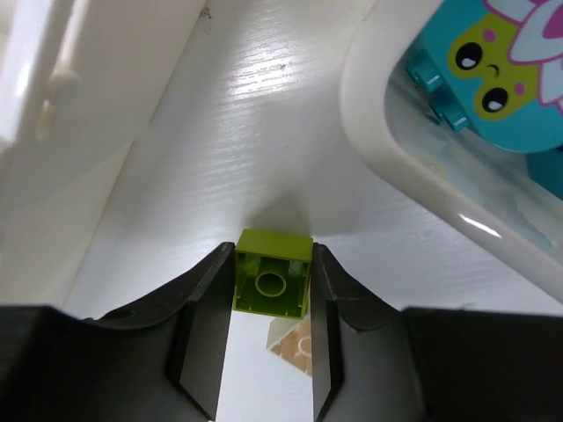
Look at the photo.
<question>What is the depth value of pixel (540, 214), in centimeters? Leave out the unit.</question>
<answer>14</answer>
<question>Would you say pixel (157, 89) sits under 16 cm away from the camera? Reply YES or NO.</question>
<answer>YES.</answer>
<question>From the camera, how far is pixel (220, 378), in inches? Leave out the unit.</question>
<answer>5</answer>
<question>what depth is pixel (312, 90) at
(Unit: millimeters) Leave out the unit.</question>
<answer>133</answer>
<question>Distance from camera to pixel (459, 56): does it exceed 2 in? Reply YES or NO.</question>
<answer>YES.</answer>
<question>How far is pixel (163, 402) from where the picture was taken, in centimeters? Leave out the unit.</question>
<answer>7</answer>
